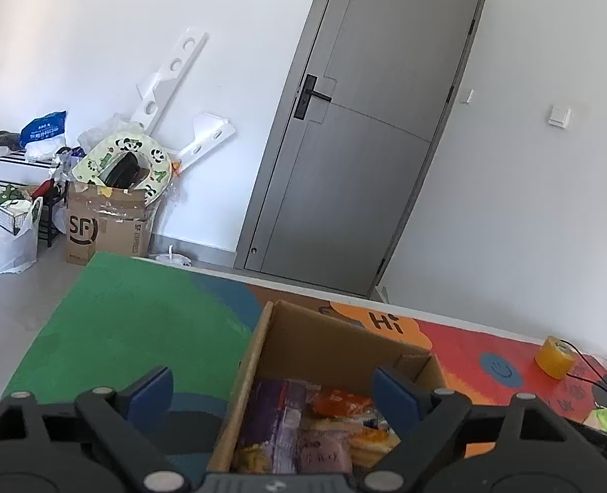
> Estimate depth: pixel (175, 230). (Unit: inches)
Roughly 75.1 in from the viewpoint.
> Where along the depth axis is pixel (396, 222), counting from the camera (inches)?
Somewhere near 82.8 in.
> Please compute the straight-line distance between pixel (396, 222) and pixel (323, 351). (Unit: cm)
That's roughly 187.7 cm.
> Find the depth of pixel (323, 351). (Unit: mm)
Approximately 310 mm.
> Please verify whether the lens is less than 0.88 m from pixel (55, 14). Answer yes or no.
No.
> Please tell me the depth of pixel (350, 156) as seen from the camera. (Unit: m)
That's 1.902 m.
